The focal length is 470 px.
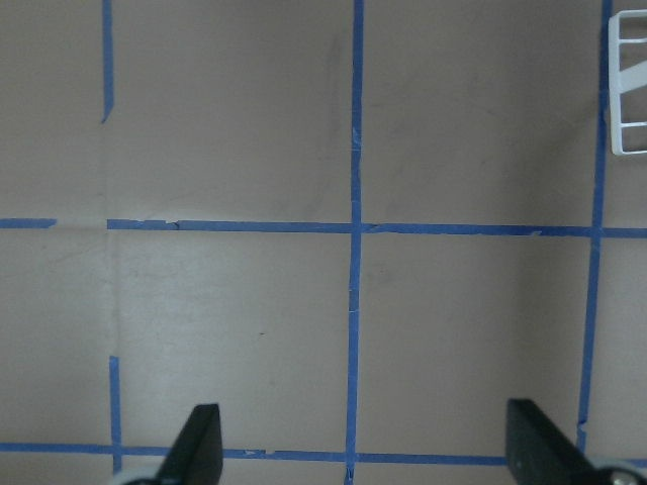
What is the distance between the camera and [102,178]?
470 mm

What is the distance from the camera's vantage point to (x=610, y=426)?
0.484 meters

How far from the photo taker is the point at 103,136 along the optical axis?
0.466 meters

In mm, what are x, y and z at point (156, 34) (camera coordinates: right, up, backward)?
(-165, 202, -456)

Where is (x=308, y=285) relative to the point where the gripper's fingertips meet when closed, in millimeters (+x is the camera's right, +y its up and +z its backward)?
(-29, 14, -316)

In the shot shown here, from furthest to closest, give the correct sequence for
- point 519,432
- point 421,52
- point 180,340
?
point 180,340
point 421,52
point 519,432

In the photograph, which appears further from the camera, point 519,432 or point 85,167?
point 85,167

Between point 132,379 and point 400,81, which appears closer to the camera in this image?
point 400,81

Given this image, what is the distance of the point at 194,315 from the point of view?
481 mm

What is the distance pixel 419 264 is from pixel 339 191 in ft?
0.356

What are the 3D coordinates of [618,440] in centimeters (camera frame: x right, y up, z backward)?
(30.4, -20.5, -48.5)

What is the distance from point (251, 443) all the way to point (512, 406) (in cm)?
40.9

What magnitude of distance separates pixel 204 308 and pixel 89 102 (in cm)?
23.4

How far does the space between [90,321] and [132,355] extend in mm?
55

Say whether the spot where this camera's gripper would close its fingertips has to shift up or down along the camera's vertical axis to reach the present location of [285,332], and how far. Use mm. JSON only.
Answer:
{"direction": "down", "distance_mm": 35}

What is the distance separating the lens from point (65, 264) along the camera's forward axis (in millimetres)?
478

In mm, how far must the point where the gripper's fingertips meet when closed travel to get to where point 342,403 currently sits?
344

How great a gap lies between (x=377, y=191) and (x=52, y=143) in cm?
32.8

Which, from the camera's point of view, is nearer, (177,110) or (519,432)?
(519,432)

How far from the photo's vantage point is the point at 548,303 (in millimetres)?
474

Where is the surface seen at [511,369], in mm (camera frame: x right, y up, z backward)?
(189, -130, -480)

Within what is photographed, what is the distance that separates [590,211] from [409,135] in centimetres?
19.5

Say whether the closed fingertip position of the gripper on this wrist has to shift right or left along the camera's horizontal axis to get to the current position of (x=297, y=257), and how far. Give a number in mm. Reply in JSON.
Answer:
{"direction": "left", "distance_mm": 40}

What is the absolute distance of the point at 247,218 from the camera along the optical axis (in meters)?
0.471

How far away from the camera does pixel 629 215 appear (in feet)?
1.523

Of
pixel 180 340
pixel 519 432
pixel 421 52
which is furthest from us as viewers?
pixel 180 340

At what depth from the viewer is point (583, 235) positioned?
0.467m
